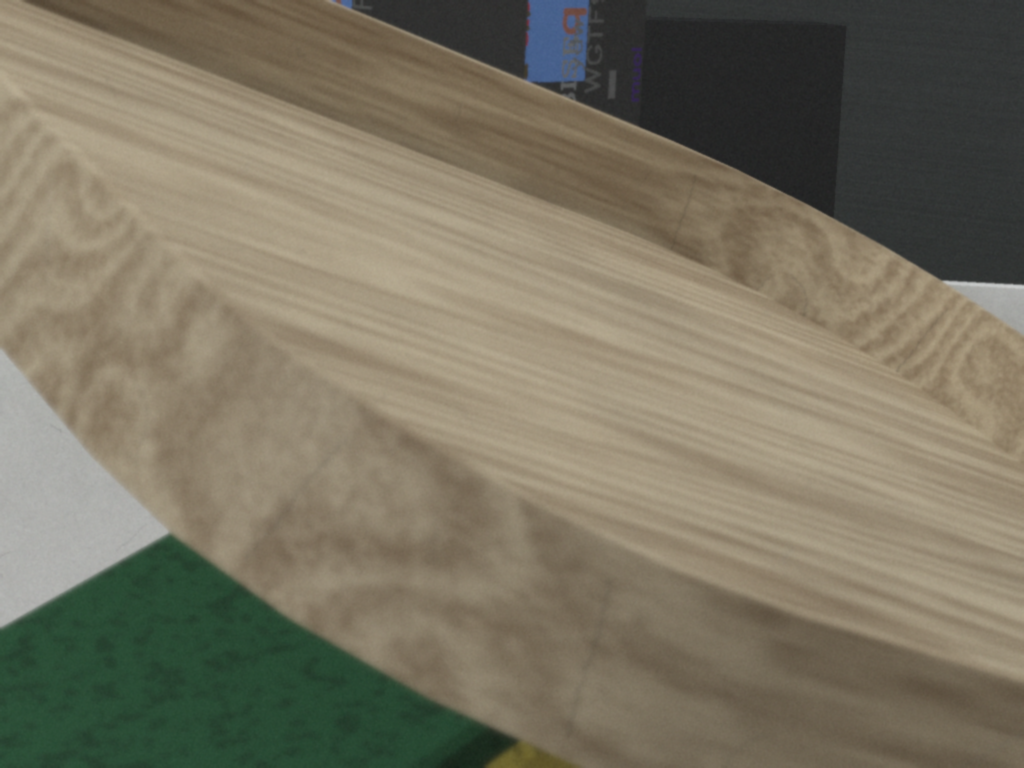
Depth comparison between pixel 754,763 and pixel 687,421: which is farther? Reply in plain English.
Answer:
In this photo, of pixel 754,763 and pixel 687,421, the more distant one is pixel 687,421.
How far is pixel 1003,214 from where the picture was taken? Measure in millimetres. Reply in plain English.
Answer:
From the viewpoint of this photo, pixel 1003,214 is 3565 millimeters away.
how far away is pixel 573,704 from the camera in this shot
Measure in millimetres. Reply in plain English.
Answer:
Measured from the camera, pixel 573,704 is 295 millimeters away.
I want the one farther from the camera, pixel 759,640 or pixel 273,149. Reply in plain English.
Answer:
Between pixel 273,149 and pixel 759,640, the one that lies farther from the camera is pixel 273,149.
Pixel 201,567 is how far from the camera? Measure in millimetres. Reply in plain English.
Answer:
The camera's distance to pixel 201,567 comes out to 388 millimeters.
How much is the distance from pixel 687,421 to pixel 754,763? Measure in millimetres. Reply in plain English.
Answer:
The real-world distance between pixel 687,421 and pixel 754,763 is approximately 142 millimeters.
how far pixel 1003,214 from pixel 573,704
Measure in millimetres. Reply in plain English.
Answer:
In the real scene, pixel 1003,214 and pixel 573,704 are separated by 3319 millimeters, point to point.
